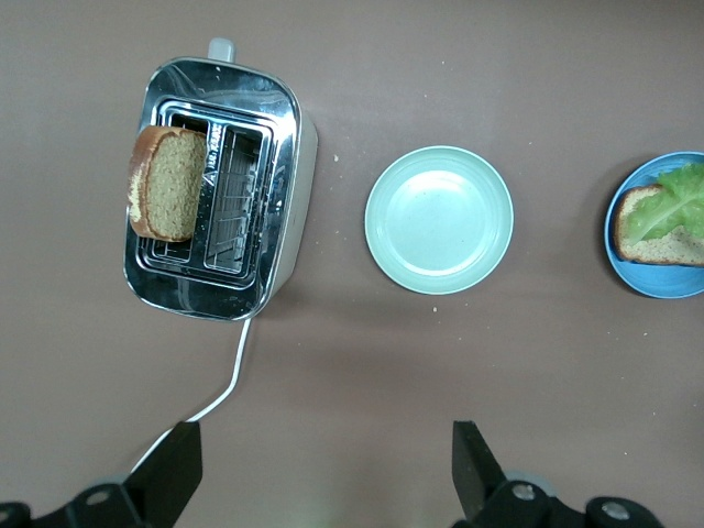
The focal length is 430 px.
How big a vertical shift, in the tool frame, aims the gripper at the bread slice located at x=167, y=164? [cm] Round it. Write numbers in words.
up by fourteen centimetres
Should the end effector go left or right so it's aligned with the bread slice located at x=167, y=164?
left
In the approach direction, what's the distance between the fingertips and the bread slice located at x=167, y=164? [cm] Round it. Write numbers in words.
twenty-two centimetres
